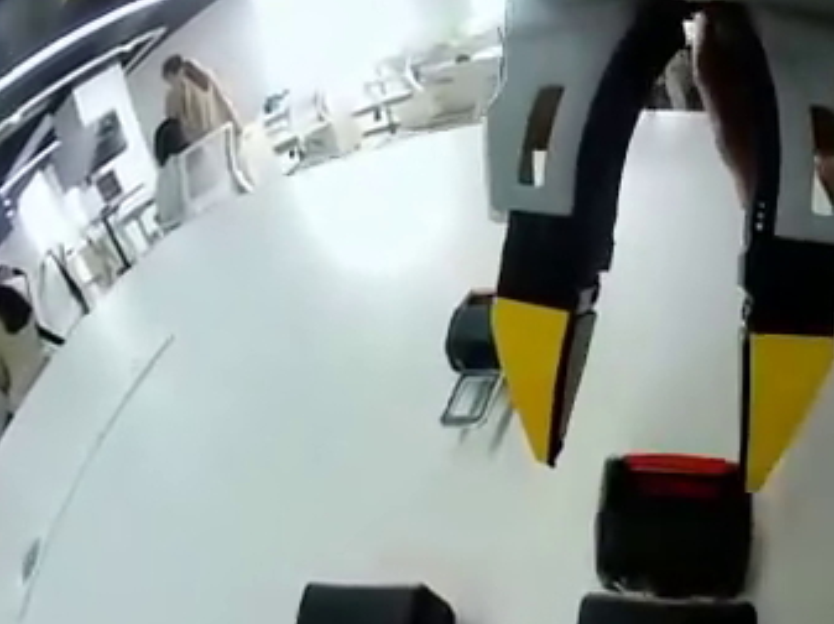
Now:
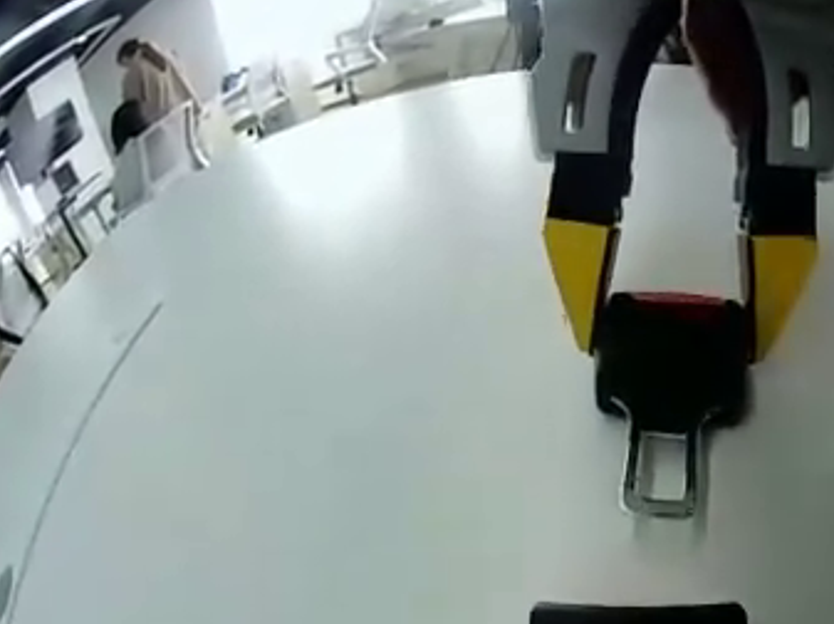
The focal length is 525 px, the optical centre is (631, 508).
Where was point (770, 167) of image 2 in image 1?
moved
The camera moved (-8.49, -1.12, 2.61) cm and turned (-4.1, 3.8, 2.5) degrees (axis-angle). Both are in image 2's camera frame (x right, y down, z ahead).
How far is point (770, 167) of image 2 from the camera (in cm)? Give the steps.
In image 1: it moved, so can't triangulate
Estimated depth ≈ 13.1 cm
